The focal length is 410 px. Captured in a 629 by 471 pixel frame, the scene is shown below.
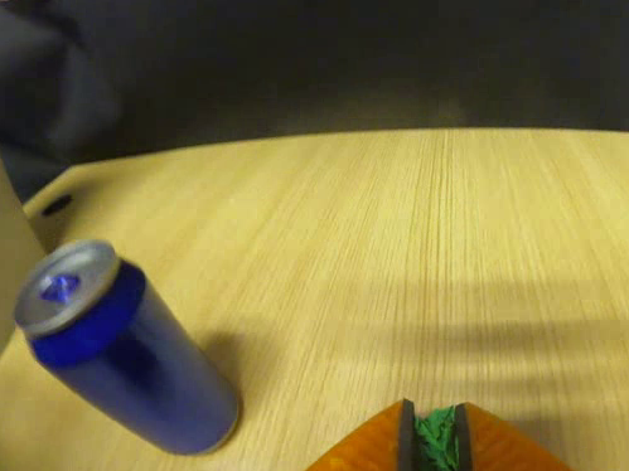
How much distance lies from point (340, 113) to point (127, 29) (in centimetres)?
31.3

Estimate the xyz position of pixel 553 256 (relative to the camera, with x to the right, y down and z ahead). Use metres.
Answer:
(0.144, 0.015, 0.216)

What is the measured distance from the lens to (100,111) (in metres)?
0.488

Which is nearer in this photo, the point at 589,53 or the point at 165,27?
the point at 589,53

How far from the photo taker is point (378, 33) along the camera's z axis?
1.164ft

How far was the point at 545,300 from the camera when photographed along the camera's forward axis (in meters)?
0.192

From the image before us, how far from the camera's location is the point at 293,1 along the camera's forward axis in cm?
35.3

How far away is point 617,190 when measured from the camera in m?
0.251

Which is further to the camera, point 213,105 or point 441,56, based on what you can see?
point 213,105

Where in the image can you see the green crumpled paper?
[439, 438]

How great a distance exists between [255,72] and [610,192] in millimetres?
379

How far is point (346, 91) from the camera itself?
16.01 inches

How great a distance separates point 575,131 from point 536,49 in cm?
10.8

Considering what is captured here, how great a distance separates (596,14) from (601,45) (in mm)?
39

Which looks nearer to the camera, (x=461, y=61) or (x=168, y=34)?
(x=461, y=61)

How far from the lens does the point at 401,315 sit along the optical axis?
21.2cm

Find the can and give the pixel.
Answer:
(125, 364)

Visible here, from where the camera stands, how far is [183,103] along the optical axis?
0.468 metres

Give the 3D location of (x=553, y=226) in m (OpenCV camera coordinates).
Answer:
(0.159, -0.008, 0.239)
